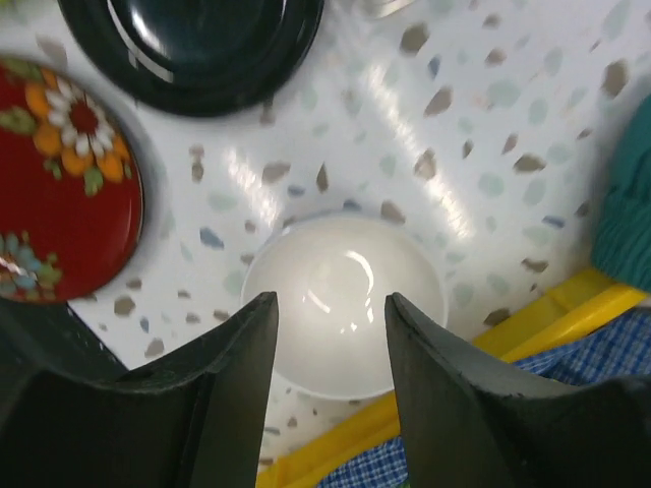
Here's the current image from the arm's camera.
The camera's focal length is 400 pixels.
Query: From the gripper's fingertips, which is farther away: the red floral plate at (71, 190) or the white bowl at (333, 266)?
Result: the red floral plate
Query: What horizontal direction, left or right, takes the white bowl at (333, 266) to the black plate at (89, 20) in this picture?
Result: left
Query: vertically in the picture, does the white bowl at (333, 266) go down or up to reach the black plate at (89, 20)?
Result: up
